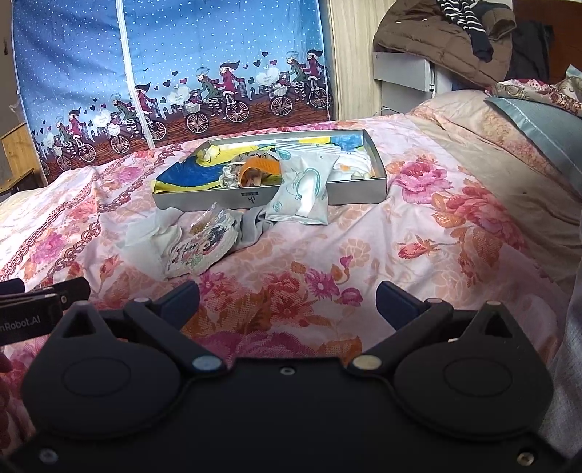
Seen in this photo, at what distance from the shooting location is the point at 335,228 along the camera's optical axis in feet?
1.035

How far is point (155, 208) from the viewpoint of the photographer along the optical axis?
41.9 cm

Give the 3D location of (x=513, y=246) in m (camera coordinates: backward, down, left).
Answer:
(-0.235, 0.029, -0.262)

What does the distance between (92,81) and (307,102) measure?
37.90 inches

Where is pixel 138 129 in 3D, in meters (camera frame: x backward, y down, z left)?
(-0.984, -0.397, 0.648)

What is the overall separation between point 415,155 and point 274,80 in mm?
774

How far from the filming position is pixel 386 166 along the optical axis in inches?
16.66

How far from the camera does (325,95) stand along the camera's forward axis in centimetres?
110.3

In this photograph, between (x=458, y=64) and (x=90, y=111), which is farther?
(x=90, y=111)

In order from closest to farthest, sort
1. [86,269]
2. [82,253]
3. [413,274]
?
[413,274] → [86,269] → [82,253]

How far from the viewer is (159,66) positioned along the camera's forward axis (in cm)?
85.3

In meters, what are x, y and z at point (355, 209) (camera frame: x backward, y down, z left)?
(-0.339, -0.017, -0.084)

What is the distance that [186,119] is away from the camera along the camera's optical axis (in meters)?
1.011

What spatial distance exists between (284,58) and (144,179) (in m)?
0.793

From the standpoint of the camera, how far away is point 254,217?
1.091ft

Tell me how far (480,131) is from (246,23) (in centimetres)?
91.9

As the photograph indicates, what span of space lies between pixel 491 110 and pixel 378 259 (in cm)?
61.8

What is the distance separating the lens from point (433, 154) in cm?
46.2

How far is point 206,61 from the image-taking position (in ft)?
2.938

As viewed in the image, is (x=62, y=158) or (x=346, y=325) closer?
(x=346, y=325)

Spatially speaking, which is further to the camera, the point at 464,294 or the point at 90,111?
the point at 90,111

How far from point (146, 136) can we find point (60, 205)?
65.8 cm

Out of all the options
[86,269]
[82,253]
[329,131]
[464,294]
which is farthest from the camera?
[329,131]
